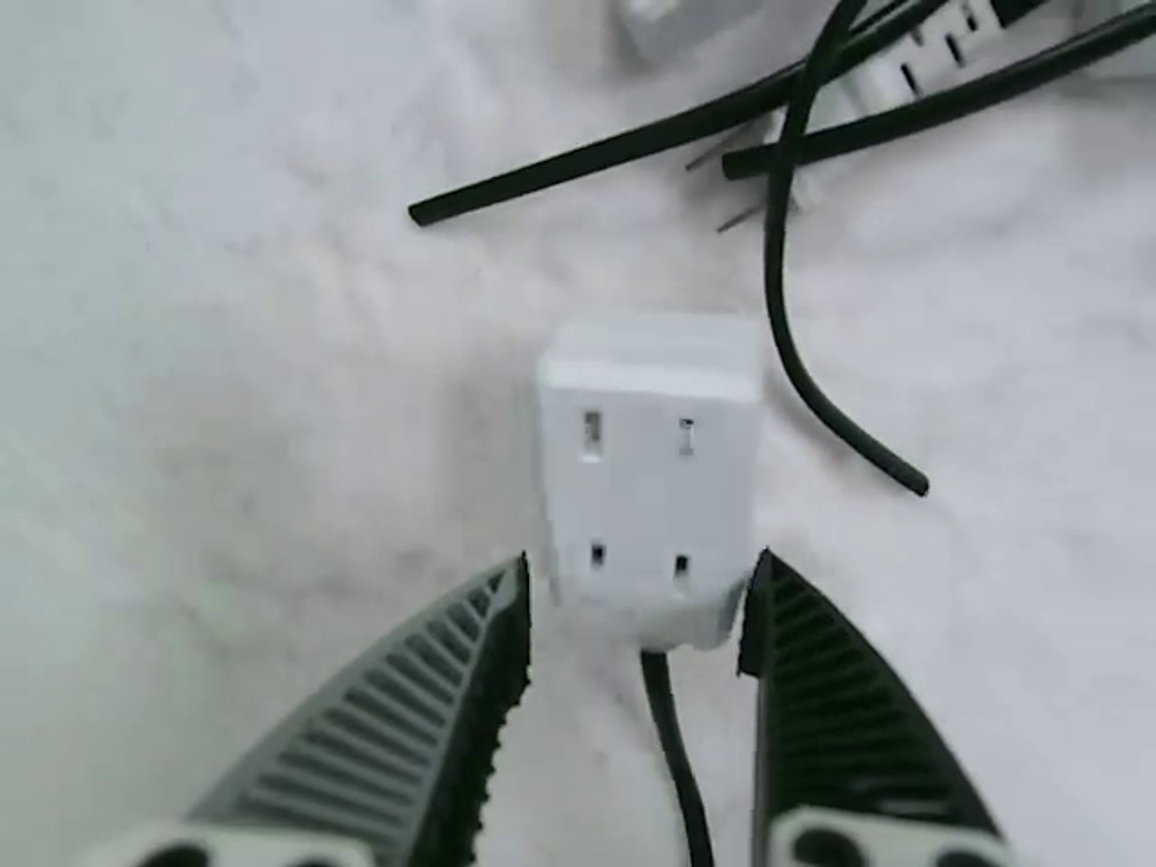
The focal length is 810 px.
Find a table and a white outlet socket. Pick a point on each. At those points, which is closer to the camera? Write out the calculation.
Table: at (217, 271), depth ≈ 19.1 cm
White outlet socket: at (647, 470), depth ≈ 11.2 cm
Compare the depths: 11.2 < 19.1
Answer: white outlet socket
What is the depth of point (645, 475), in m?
0.113
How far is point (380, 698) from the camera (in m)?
0.097
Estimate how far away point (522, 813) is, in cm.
20.3
